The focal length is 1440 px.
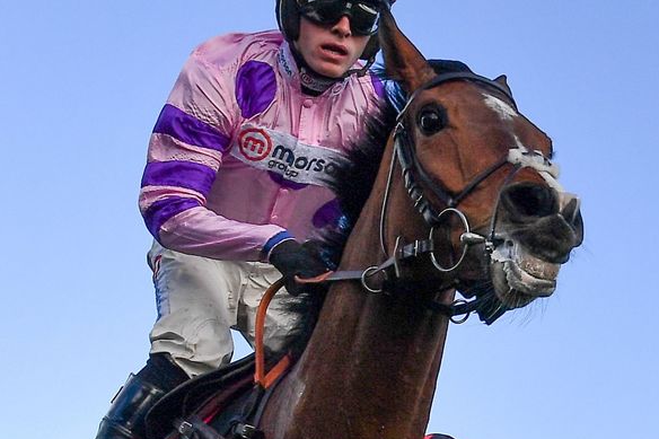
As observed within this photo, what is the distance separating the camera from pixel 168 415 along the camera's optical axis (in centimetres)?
691

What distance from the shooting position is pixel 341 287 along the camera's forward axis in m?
6.42

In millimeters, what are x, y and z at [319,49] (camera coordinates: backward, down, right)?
(-7437, -874, -49)

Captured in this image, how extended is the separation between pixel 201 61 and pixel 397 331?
6.76 feet

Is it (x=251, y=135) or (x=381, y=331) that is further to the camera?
(x=251, y=135)

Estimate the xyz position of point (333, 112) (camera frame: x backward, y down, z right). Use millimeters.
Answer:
(-7561, -560, 21)

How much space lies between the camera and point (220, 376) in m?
6.86

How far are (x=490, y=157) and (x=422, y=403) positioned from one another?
111cm

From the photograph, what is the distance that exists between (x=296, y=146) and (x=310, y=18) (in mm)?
654

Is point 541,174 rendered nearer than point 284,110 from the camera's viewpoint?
Yes

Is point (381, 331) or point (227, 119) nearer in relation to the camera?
point (381, 331)

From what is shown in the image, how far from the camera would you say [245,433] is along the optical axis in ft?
20.7

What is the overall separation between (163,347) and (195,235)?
68 centimetres

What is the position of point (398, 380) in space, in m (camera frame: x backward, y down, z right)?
(-6.07, 0.68, 0.29)

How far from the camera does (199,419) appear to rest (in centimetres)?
667

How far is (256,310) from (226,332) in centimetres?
29

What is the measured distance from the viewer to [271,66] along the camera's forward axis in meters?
7.54

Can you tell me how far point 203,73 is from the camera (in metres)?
7.35

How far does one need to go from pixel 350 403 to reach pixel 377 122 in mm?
1472

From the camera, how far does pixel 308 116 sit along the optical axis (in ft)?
24.7

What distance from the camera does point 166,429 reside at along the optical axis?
6944 mm
